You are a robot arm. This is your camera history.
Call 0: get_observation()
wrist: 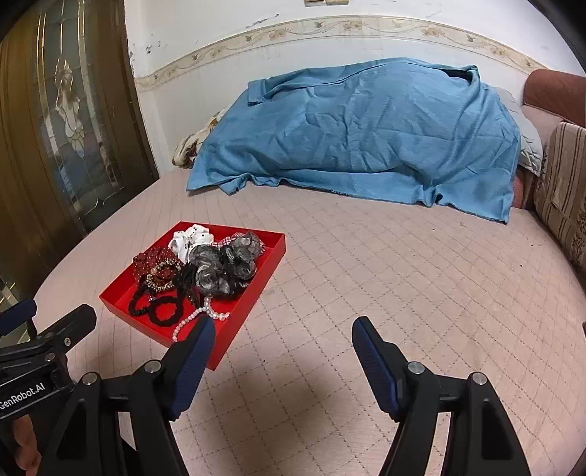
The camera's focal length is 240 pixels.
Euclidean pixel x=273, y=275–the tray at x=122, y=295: 27.0 cm
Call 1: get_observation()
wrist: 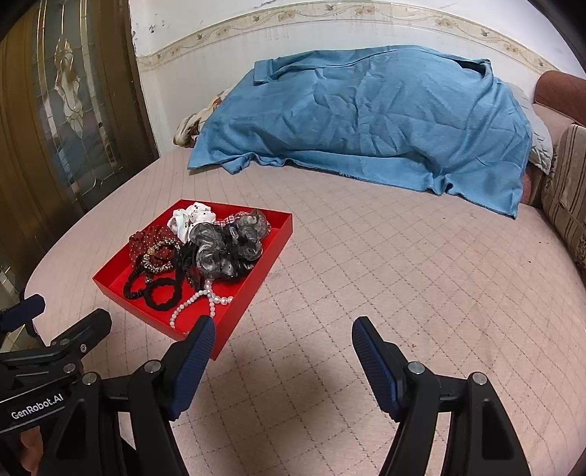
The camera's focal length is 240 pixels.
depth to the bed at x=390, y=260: 32.0 cm
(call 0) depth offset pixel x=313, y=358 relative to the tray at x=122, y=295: -8.7 cm
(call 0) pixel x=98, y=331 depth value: 26.0 cm
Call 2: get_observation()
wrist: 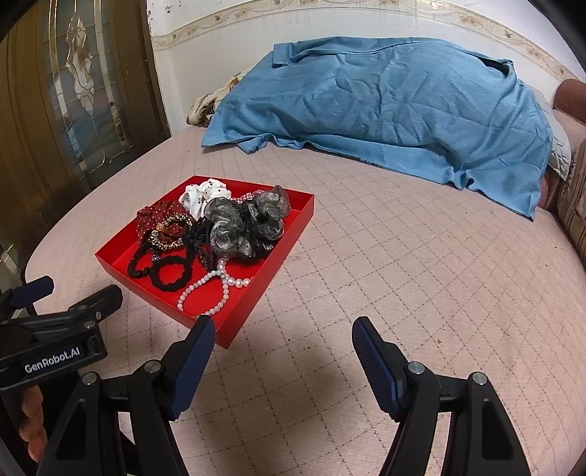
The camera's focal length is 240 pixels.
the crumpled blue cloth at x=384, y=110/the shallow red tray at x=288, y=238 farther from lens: The crumpled blue cloth
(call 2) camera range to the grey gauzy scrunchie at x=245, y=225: 25.9 cm
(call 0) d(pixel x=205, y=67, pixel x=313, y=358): 119.7 cm
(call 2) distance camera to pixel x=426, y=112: 42.8 cm
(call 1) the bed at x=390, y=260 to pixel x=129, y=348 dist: 36.9 cm
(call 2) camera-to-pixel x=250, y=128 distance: 61.3 cm
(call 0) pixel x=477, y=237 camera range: 38.1 cm
